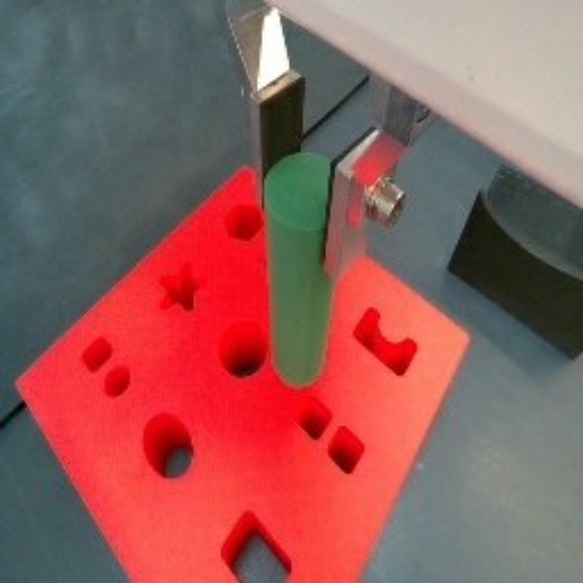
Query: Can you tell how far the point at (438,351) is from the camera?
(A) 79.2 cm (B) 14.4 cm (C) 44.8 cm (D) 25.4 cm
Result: (D) 25.4 cm
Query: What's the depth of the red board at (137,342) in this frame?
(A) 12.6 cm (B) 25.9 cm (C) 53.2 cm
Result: (B) 25.9 cm
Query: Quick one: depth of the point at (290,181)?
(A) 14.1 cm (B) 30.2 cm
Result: (A) 14.1 cm
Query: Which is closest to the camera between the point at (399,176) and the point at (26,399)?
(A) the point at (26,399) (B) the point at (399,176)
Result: (A) the point at (26,399)
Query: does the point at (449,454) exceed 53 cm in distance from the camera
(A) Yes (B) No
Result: (B) No
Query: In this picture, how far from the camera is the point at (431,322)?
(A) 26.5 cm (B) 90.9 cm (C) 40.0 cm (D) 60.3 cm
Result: (A) 26.5 cm
